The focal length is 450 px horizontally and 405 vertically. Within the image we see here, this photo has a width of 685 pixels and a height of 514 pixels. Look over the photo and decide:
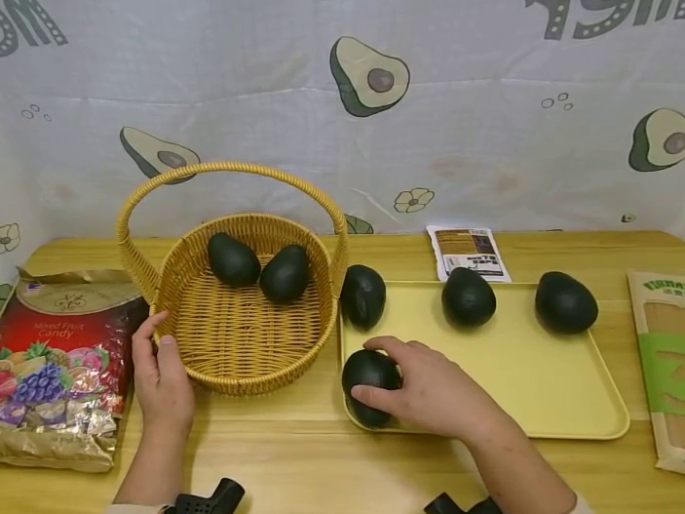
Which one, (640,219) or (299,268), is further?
(640,219)

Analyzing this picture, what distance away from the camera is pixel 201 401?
52.6cm

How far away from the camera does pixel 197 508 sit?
1.360 feet

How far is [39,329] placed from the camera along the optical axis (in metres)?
0.524

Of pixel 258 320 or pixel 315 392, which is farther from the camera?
pixel 258 320

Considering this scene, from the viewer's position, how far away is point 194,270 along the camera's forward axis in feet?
2.078

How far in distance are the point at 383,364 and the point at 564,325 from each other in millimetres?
236

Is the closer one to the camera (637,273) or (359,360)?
(359,360)

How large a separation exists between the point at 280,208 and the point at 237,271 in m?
0.122

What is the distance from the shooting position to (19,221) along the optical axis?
1.959 feet

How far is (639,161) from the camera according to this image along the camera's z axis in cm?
62.0

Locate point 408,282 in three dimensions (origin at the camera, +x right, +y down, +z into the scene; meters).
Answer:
(0.088, 0.039, 0.647)

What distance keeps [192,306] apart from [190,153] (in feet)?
0.748

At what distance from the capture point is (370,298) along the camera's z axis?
1.896 ft

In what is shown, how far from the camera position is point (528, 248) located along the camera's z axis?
0.701 metres

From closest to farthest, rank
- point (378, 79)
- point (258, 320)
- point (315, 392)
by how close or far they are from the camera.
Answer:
point (378, 79)
point (315, 392)
point (258, 320)

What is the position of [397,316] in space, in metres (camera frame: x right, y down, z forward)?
(0.071, 0.086, 0.618)

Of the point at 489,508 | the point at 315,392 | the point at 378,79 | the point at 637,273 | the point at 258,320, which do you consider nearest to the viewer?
the point at 489,508

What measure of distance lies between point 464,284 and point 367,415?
0.699ft

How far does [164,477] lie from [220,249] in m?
0.301

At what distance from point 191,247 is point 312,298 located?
0.186m

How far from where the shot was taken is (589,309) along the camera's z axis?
0.583m

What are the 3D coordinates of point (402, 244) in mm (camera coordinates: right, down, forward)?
(87, -21, 699)
